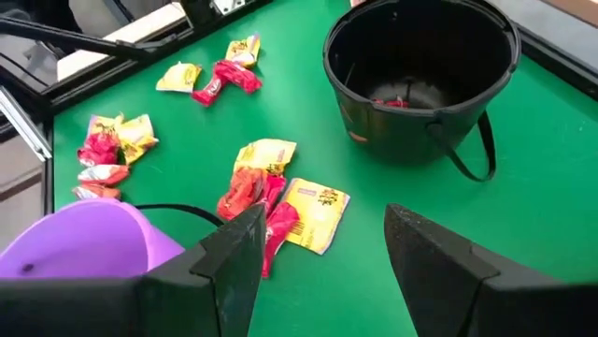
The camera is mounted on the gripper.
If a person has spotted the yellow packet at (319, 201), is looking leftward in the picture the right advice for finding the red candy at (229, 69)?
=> yes
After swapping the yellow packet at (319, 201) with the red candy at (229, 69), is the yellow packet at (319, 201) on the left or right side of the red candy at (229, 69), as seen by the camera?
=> left
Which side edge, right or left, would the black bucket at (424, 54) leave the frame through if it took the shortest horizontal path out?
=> right
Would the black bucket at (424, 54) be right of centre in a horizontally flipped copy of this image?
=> no
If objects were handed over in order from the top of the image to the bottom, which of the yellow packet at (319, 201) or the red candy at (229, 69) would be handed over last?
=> the yellow packet
